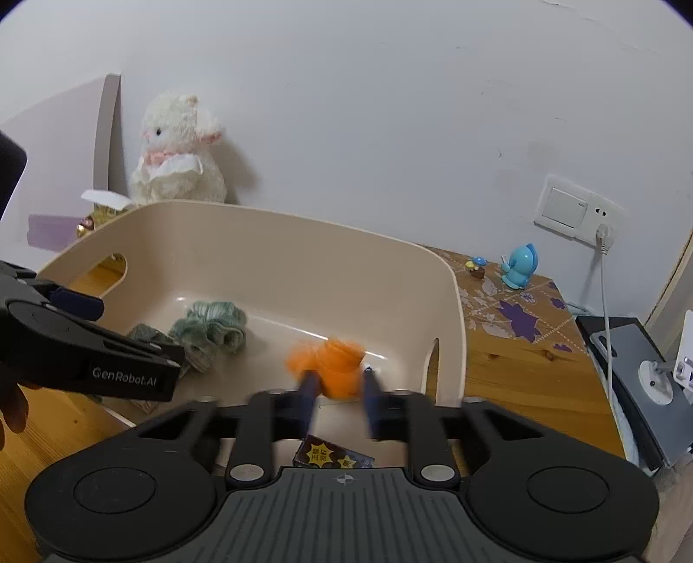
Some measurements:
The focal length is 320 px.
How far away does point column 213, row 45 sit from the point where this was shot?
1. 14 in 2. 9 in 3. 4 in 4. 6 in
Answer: 1
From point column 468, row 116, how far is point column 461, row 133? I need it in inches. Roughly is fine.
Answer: 1 in
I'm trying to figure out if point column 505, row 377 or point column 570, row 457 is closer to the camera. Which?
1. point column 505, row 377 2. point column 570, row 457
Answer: 2
